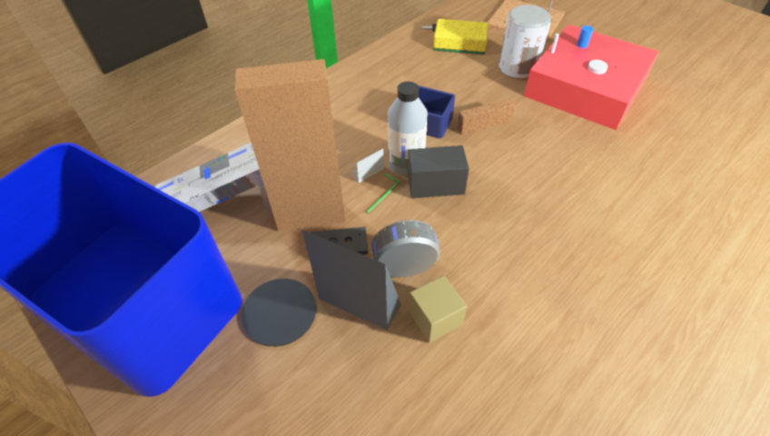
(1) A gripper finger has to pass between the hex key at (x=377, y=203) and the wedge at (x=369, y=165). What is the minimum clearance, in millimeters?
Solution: 12 mm
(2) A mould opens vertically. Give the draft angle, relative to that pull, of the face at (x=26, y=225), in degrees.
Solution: 0°
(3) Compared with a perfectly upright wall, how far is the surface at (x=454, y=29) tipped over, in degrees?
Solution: 90°
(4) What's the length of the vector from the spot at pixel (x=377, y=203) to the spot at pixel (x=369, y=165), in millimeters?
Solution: 62 mm
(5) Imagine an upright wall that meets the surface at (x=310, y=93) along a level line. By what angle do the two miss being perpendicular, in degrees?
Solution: 90°
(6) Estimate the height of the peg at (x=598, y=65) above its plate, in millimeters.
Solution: 7 mm
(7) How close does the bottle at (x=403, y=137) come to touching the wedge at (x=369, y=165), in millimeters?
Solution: 11 mm
